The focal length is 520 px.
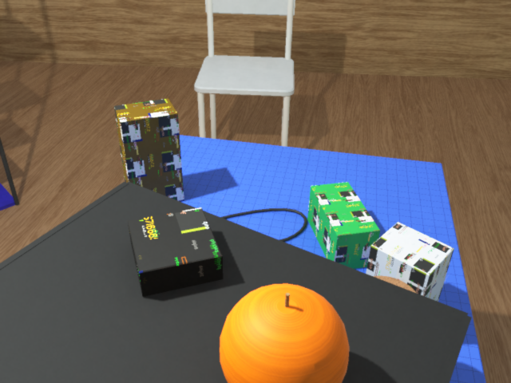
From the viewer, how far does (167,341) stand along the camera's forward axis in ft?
1.29

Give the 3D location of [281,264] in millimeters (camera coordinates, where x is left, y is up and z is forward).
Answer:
(-23, -65, 466)

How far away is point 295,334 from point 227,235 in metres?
0.20

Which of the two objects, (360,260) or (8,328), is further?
(360,260)

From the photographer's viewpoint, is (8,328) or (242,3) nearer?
(8,328)

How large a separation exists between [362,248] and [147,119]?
0.39m

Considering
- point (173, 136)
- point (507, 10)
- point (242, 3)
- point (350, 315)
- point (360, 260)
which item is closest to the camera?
point (350, 315)

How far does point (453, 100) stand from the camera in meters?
3.31

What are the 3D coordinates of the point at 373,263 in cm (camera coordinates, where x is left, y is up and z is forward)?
(-14.9, -9.1, 66.0)

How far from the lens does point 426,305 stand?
0.43 meters

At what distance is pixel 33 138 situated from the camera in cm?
280.8

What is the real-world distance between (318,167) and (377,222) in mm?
196

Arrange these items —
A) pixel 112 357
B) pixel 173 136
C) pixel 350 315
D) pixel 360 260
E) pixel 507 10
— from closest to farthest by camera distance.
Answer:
pixel 112 357 < pixel 350 315 < pixel 360 260 < pixel 173 136 < pixel 507 10

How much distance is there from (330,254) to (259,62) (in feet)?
6.18

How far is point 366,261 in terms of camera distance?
2.580ft

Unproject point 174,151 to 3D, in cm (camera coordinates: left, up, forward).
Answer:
(13.5, 6.7, 86.9)

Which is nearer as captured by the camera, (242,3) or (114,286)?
(114,286)

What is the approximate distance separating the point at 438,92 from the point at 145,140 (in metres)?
2.99

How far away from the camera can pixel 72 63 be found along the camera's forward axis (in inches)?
147.44

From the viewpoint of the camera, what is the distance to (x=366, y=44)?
355.0 cm

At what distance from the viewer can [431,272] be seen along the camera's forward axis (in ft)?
2.00

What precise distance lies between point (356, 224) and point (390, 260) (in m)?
0.14

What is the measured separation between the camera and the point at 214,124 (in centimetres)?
278.6
